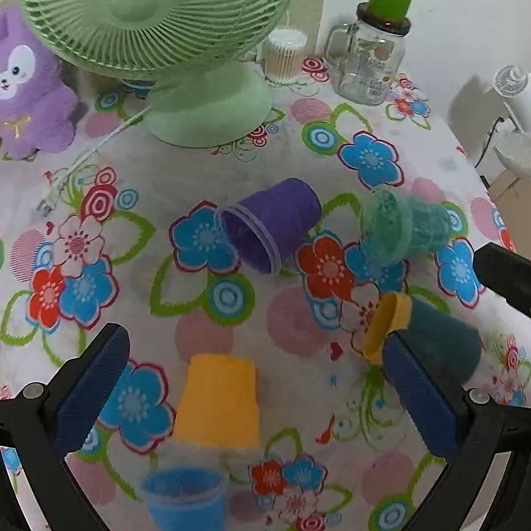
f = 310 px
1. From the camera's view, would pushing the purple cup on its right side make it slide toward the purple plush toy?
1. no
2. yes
2
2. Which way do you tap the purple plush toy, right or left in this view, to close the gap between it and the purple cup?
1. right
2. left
1
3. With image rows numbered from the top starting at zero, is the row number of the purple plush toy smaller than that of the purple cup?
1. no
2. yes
2
